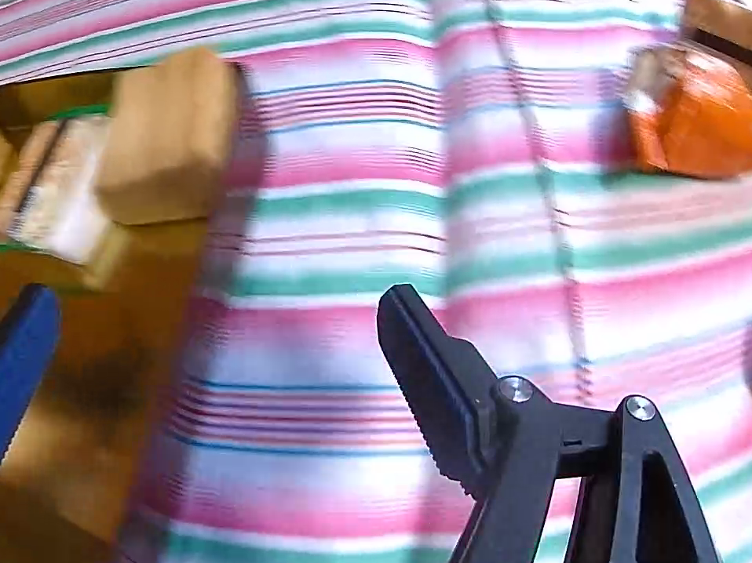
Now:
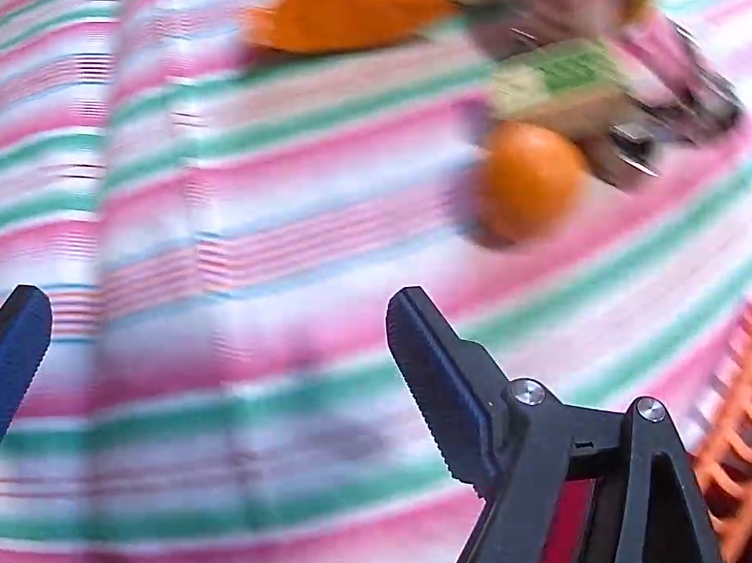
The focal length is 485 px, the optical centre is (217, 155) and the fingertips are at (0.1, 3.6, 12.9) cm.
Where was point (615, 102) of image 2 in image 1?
out of view
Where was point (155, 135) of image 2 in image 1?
[527, 227]
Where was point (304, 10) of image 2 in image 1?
[674, 127]
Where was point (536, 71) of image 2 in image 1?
out of view
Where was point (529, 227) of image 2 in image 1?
out of view
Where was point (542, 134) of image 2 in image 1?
out of view
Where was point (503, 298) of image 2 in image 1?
out of view
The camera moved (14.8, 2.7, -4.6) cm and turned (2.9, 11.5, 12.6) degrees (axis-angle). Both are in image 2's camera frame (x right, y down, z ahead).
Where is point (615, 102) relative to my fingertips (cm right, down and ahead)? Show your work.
In image 1: out of view, so can't triangulate
Estimated depth ~ 16.6 cm
Right of the camera ~ 18.3 cm
Down from the camera ~ -2.4 cm
From the fingertips = (right, down, depth) - fingertips = (18.3, -2.4, 16.6) - (0.1, 3.6, 12.9) = (18.2, -6.0, 3.7) cm
Between the fingers? no
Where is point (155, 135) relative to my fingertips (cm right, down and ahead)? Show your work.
In image 1: (527, 227)
Lens distortion: too large to triangulate
Estimated depth ~ 27.2 cm
Right of the camera = (x - centre x) * depth / focal length = (155 - 217) * 27.2 / 485 = -3.5 cm
Down from the camera = (y - centre y) * depth / focal length = (135 - 155) * 27.2 / 485 = -1.1 cm
From the fingertips = (right, down, depth) - fingertips = (-3.5, -1.1, 27.2) - (0.1, 3.6, 12.9) = (-3.6, -4.7, 14.3) cm
Between the fingers? no
